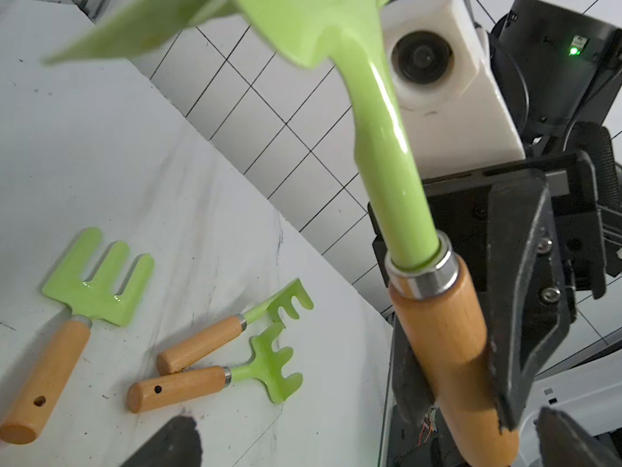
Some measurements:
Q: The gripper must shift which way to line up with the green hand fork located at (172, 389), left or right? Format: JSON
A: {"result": "left"}
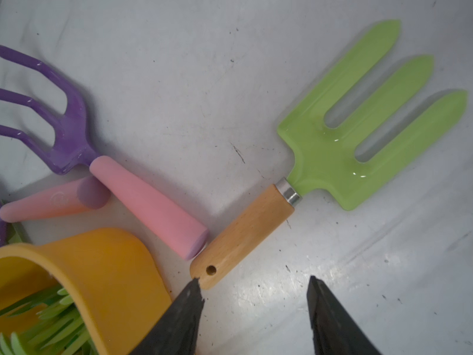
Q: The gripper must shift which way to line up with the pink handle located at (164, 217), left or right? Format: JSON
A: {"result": "left"}
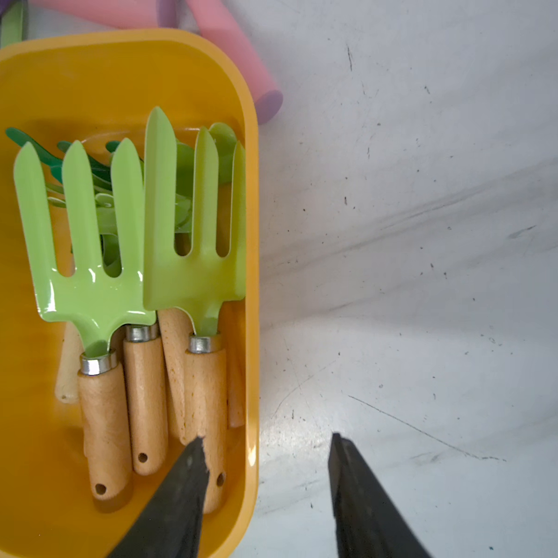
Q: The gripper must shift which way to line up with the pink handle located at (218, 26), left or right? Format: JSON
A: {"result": "left"}
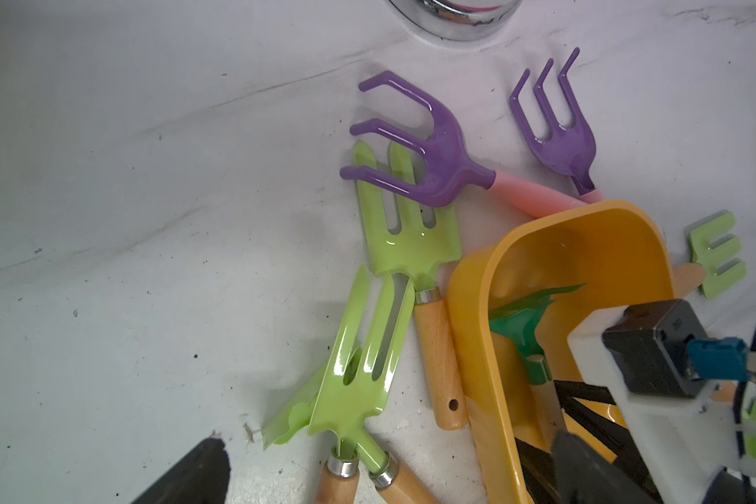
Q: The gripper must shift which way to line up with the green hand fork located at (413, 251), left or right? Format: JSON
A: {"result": "right"}
